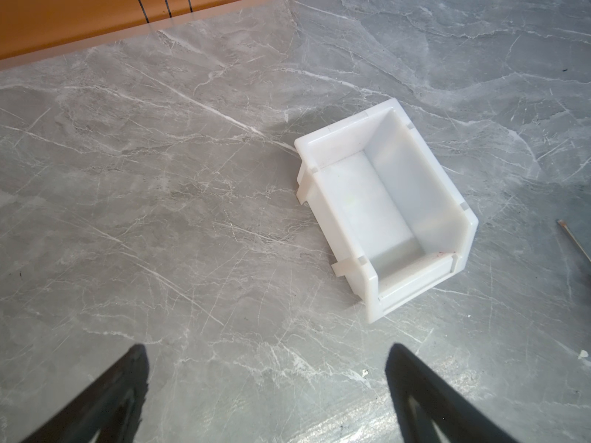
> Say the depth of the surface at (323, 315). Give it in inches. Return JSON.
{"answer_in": 11.0}
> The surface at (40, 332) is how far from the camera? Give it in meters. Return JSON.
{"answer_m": 0.238}
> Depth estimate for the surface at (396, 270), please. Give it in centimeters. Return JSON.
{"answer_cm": 30.4}
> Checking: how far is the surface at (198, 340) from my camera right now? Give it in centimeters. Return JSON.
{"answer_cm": 25.7}
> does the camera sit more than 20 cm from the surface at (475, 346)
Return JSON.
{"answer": true}
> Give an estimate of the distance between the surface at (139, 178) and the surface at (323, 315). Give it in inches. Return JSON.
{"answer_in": 10.6}
